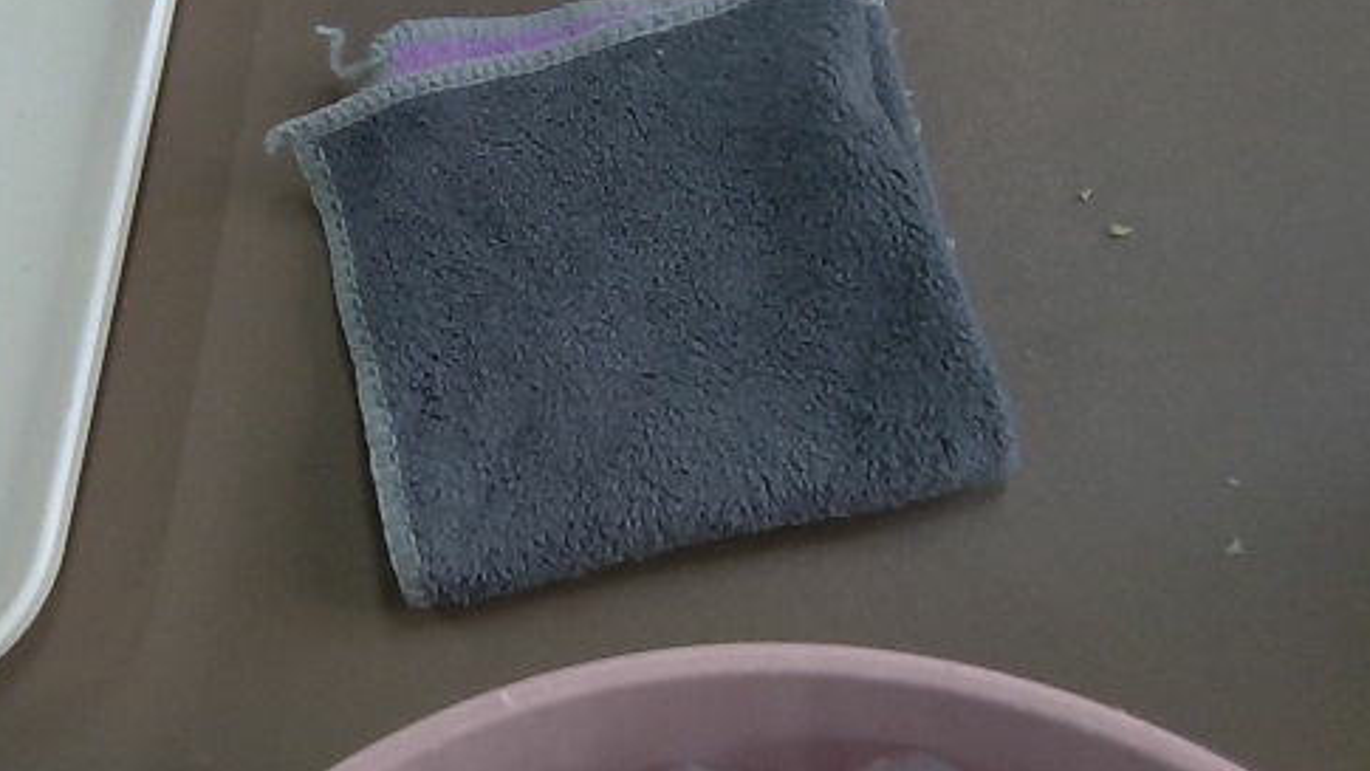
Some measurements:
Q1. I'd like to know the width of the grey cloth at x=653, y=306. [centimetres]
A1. 12.1 cm

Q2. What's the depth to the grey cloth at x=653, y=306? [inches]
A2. 10.5 in

